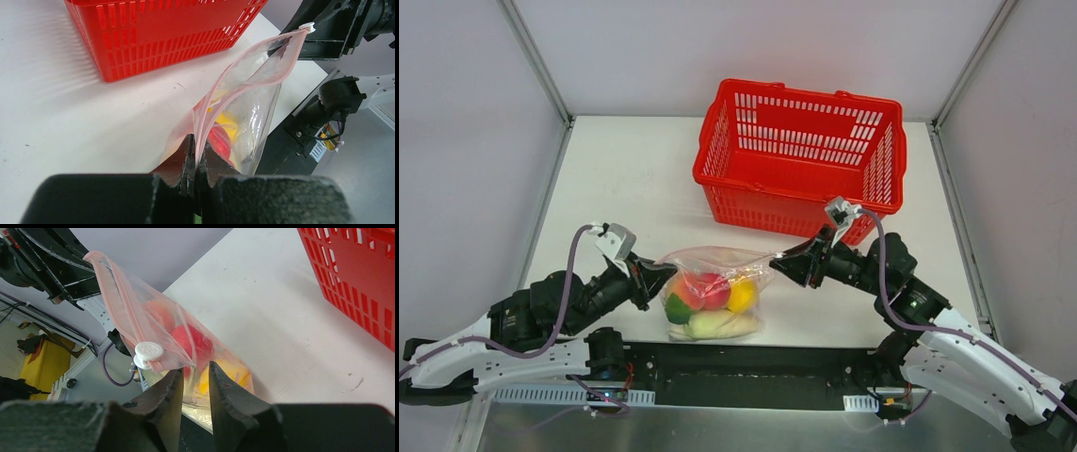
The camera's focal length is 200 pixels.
- farther from camera (the spot at [329, 410] vs the small white slider at [149, 351]): The small white slider at [149, 351].
- lens-to-spot at [238, 252] distance: 61.5 cm.
- the spot at [148, 346] z-depth: 13.1 cm.
- distance from camera to the spot at [238, 402]: 7.5 cm.
- camera proximity the spot at [1, 334] vs the spot at [328, 345]: The spot at [328, 345].
- the spot at [363, 332] range from camera: 32.0 cm.
